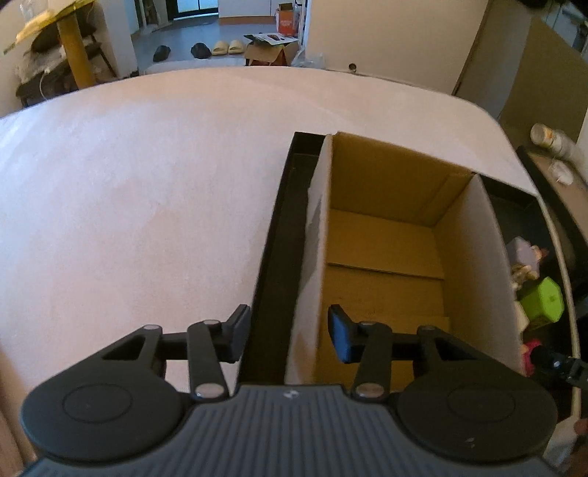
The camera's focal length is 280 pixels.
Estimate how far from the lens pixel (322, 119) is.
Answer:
37.4 cm.
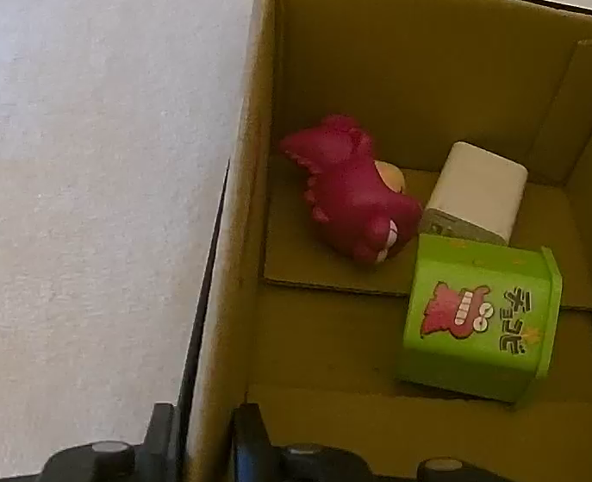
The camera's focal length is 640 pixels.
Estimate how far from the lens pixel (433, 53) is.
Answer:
22.9 cm.
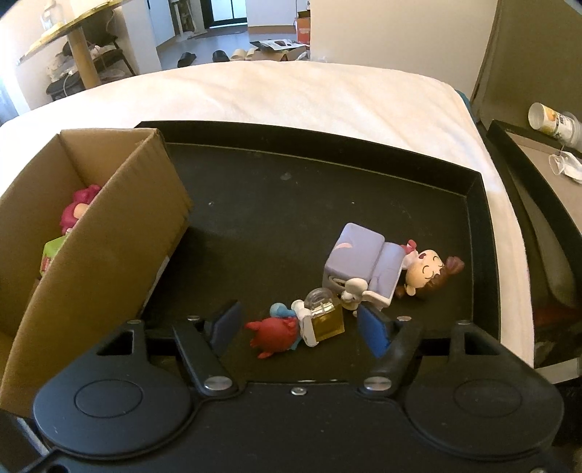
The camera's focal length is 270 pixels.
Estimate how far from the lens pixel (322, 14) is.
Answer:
92.6 cm.
